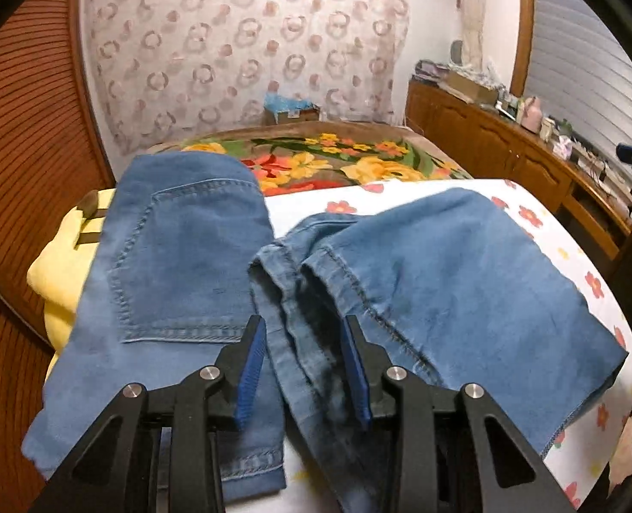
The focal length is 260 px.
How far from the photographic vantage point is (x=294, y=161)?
3.025ft

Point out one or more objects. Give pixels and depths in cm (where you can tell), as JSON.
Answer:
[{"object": "wooden dresser", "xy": [502, 152], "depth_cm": 115.3}, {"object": "white flowered sheet", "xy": [536, 229]}, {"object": "yellow plush toy", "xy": [65, 263]}]

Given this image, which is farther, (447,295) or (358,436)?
(447,295)

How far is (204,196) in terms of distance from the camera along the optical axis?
0.643 ft

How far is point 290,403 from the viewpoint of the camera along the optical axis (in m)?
0.12

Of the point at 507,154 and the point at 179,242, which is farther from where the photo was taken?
the point at 507,154

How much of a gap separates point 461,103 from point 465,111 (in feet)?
0.23

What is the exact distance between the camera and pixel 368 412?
66 mm

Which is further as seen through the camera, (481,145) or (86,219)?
(481,145)

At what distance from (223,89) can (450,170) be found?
146.4 cm

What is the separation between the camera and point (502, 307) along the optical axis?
0.15 metres

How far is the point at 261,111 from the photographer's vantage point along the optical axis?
5.329ft

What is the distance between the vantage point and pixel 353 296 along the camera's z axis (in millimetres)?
126

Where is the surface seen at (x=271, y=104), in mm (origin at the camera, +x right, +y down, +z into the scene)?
(-284, -1021, 1551)

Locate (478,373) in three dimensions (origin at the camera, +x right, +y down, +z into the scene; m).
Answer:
(0.093, 0.065, 0.119)

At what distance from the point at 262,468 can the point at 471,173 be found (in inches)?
71.07

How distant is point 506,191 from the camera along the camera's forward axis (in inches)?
14.17

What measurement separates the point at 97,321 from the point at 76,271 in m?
0.27
